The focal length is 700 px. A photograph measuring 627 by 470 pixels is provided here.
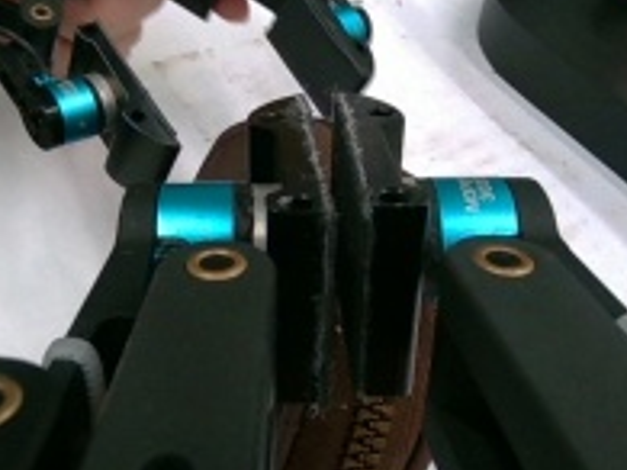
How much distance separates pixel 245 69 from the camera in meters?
0.32

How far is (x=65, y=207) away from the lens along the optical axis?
25.6 cm

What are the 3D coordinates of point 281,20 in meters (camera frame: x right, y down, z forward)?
(-0.010, -0.065, 0.210)

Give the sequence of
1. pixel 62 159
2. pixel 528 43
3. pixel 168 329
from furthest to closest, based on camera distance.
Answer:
pixel 528 43
pixel 62 159
pixel 168 329

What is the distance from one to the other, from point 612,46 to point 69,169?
0.27 metres

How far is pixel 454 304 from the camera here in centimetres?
7.3

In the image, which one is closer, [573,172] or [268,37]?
[268,37]

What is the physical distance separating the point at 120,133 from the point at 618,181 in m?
0.21

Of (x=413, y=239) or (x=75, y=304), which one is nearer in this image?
(x=413, y=239)

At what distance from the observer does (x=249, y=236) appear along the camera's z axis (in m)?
0.09

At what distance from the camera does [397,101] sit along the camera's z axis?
0.31m

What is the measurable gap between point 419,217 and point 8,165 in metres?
0.23

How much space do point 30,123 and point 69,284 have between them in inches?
3.44

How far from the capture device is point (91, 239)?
246 mm

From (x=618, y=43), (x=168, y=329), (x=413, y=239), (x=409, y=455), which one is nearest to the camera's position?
(x=168, y=329)

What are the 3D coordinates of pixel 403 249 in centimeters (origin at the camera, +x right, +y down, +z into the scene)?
(1.1, 0.2, 8.6)

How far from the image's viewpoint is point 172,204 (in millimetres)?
88

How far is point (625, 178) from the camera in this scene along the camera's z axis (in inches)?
11.21

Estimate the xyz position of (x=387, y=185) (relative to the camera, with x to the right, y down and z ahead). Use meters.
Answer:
(0.009, -0.006, 0.087)

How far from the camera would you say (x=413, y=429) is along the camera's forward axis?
108mm

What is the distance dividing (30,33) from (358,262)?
0.381 ft

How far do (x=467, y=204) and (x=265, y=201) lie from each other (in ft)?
0.08

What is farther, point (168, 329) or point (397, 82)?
point (397, 82)
